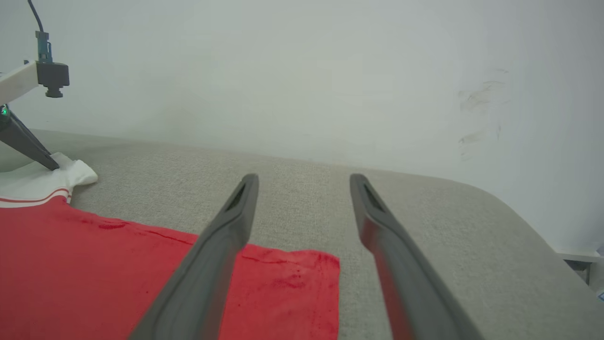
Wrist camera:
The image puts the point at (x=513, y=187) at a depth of 53.4 cm.
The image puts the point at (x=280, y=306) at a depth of 17.2 cm.
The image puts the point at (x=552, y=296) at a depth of 20.3 cm.
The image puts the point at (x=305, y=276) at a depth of 19.2 cm.
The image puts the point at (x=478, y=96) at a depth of 45.2 cm.
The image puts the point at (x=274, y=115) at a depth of 52.8 cm.
